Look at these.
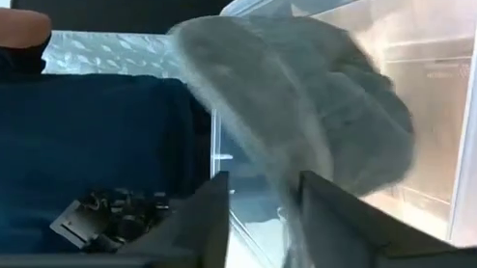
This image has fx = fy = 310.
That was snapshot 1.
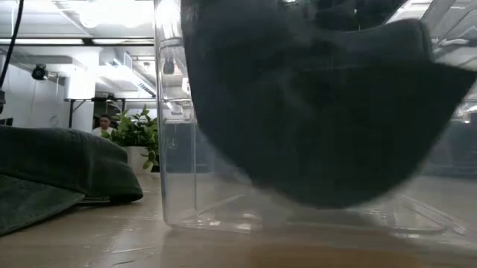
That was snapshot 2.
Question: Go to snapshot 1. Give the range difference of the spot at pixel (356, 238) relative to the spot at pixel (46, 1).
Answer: -79.6 inches

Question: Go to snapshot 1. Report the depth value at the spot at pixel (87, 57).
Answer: 81.1 inches

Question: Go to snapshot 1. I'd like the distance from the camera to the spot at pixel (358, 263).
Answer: 2.5 inches

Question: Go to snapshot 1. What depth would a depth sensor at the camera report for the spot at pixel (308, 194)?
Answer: 3.6 inches

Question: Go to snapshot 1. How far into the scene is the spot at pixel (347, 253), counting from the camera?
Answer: 2.7 inches

